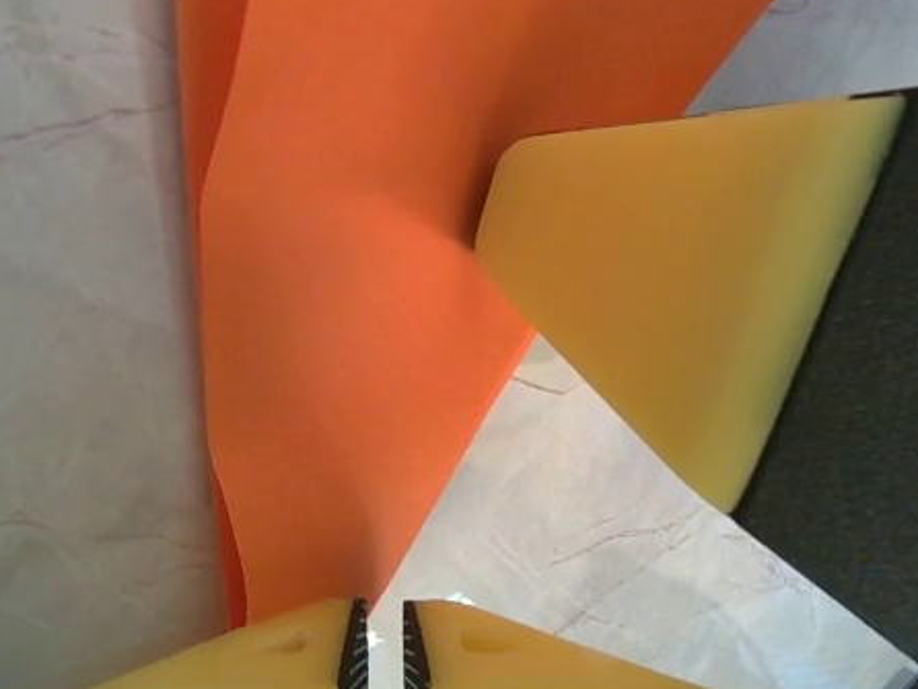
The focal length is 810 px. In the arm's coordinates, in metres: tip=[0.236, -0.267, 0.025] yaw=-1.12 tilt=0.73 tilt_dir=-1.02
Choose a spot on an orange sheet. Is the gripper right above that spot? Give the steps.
Orange sheet: pixel (404, 7)
Spot straight below the gripper: (343, 607)
Error right in the picture: about 0.008 m
Error up in the picture: about 0.067 m
Picture right, in the arm's axes = (cos(yaw), sin(yaw)) = (cos(-1.12), sin(-1.12)) = (0.436, -0.900)
Picture up, in the arm's axes = (-sin(yaw), cos(yaw)) = (0.900, 0.436)
Move = error right * picture right + error up * picture up = 0.008 * (0.436, -0.900) + 0.067 * (0.900, 0.436) = (0.064, 0.022) m
Target = tip + move = (0.236, -0.267) + (0.064, 0.022) = (0.300, -0.245) m
Length of the move = sqrt(0.064^2 + 0.022^2) = 0.068 m
Lined up (within 0.02 m)? 0.068 >= 0.02, so no
